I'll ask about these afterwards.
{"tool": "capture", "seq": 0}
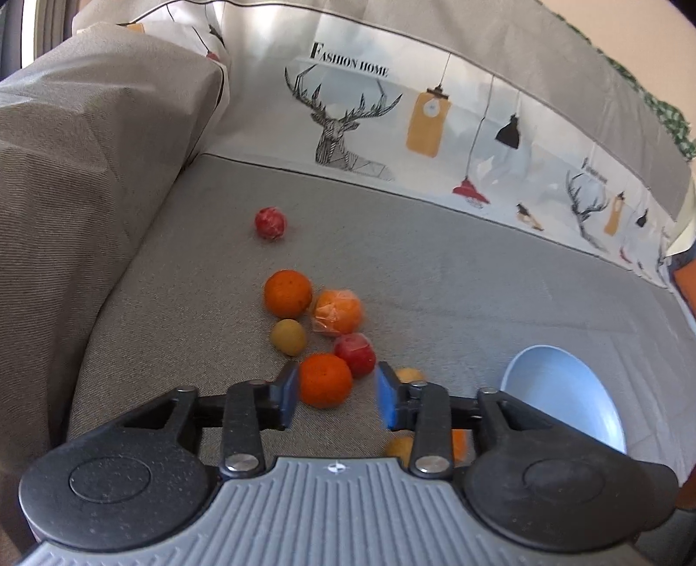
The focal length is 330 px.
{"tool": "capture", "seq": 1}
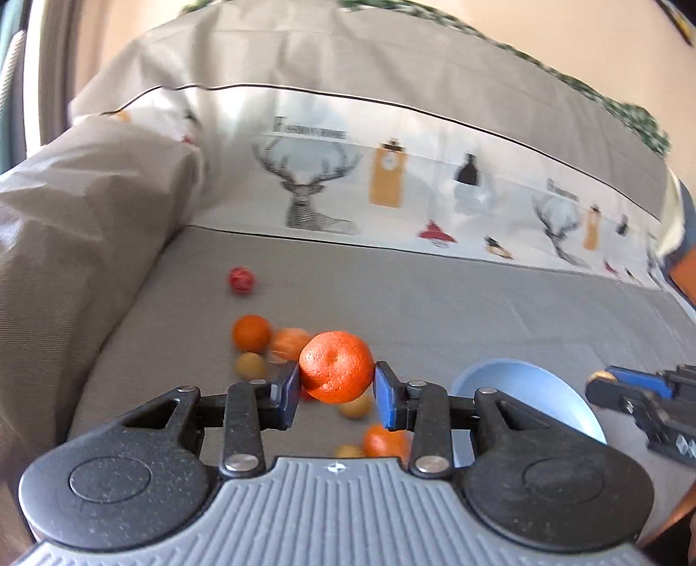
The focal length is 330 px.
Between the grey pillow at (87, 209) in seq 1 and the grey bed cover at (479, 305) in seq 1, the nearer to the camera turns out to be the grey pillow.
